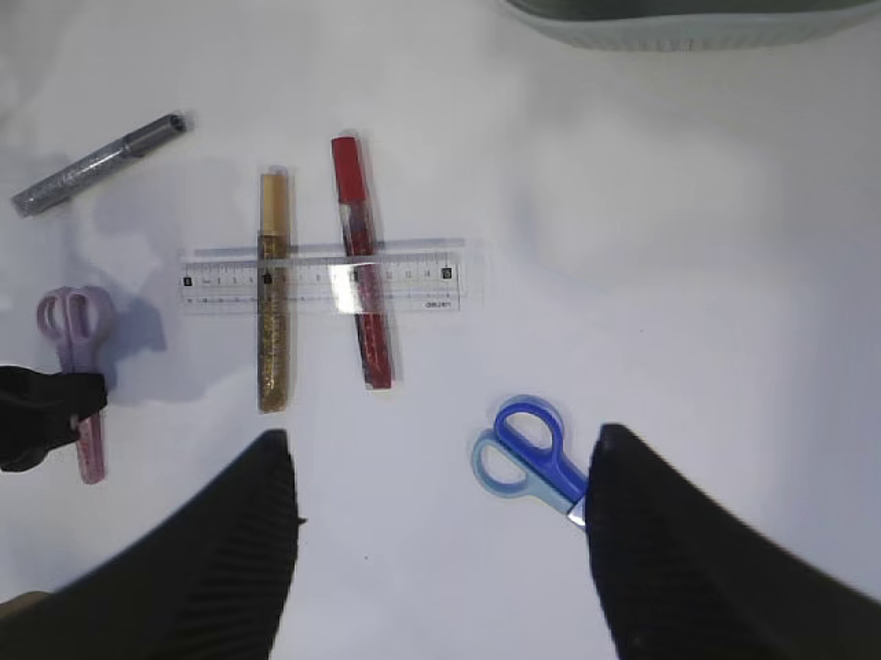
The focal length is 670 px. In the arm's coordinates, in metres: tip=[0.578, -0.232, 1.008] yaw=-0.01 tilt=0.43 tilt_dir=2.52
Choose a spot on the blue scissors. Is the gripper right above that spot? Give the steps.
Blue scissors: pixel (552, 480)
Spot straight below the gripper: (584, 280)
Gap right in the image ≈ -0.010 m
Gap up in the image ≈ -0.098 m
Image right, in the arm's axes = (cos(yaw), sin(yaw)) = (cos(-0.01), sin(-0.01)) = (1.000, -0.010)
Image up, in the arm's axes = (-sin(yaw), cos(yaw)) = (0.010, 1.000)
Move = gap right × image right + gap up × image up = -0.010 × (1.000, -0.010) + (-0.098) × (0.010, 1.000) = (-0.011, -0.098) m
Goal = tip + move = (0.578, -0.232) + (-0.011, -0.098) = (0.567, -0.330) m
Distance to move = √((-0.011)² + (-0.098)²) = 0.099 m
Lined up (within 0.02 m)? 0.099 ≥ 0.02, so no
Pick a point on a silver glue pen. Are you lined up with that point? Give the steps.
Silver glue pen: pixel (127, 150)
Spot straight below the gripper: (584, 280)
Gap right in the image ≈ -0.256 m
Gap up in the image ≈ 0.060 m
Image right, in the arm's axes = (cos(yaw), sin(yaw)) = (cos(-0.01), sin(-0.01)) = (1.000, -0.010)
Image up, in the arm's axes = (-sin(yaw), cos(yaw)) = (0.010, 1.000)
Move = gap right × image right + gap up × image up = -0.256 × (1.000, -0.010) + 0.060 × (0.010, 1.000) = (-0.255, 0.063) m
Goal = tip + move = (0.578, -0.232) + (-0.255, 0.063) = (0.323, -0.169) m
Distance to move = √((-0.255)² + 0.063²) = 0.263 m
Lined up (within 0.02 m)? 0.263 ≥ 0.02, so no
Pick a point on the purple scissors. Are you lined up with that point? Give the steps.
Purple scissors: pixel (75, 316)
Spot straight below the gripper: (584, 280)
Gap right in the image ≈ -0.311 m
Gap up in the image ≈ -0.039 m
Image right, in the arm's axes = (cos(yaw), sin(yaw)) = (cos(-0.01), sin(-0.01)) = (1.000, -0.010)
Image up, in the arm's axes = (-sin(yaw), cos(yaw)) = (0.010, 1.000)
Move = gap right × image right + gap up × image up = -0.311 × (1.000, -0.010) + (-0.039) × (0.010, 1.000) = (-0.311, -0.036) m
Goal = tip + move = (0.578, -0.232) + (-0.311, -0.036) = (0.267, -0.268) m
Distance to move = √((-0.311)² + (-0.036)²) = 0.313 m
Lined up (within 0.02 m)? 0.313 ≥ 0.02, so no
